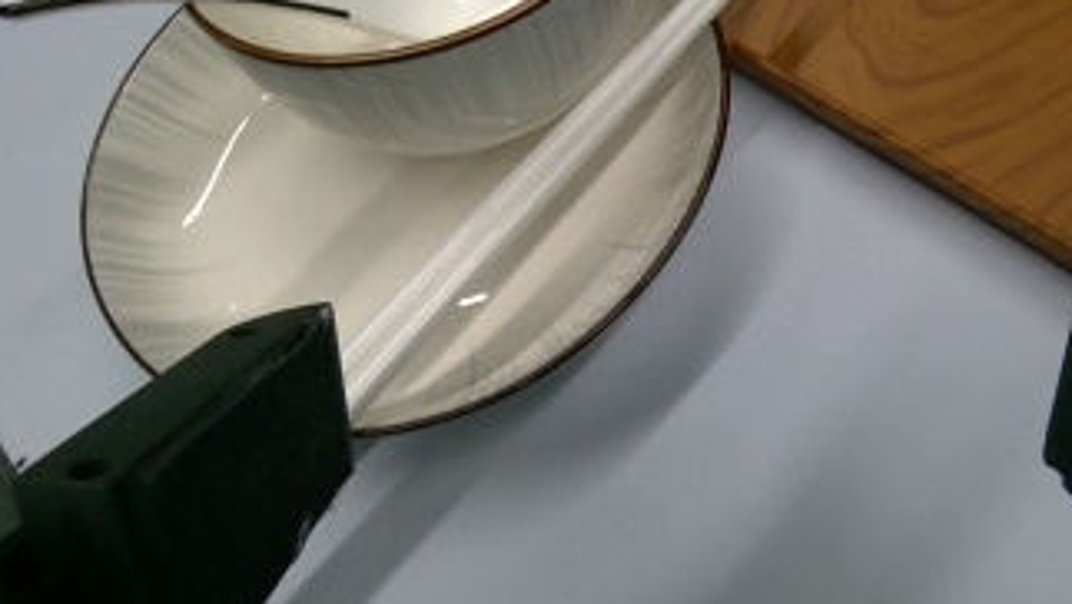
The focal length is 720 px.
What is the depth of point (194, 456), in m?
0.06
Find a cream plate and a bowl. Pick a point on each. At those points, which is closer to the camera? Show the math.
Cream plate: pixel (253, 217), depth ≈ 21.8 cm
Bowl: pixel (433, 97), depth ≈ 15.5 cm
Compare the depths: 15.5 < 21.8
Closer: bowl
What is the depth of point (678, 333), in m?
0.19
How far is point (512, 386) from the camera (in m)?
0.16
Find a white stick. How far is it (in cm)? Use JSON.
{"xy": [386, 346], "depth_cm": 19.4}
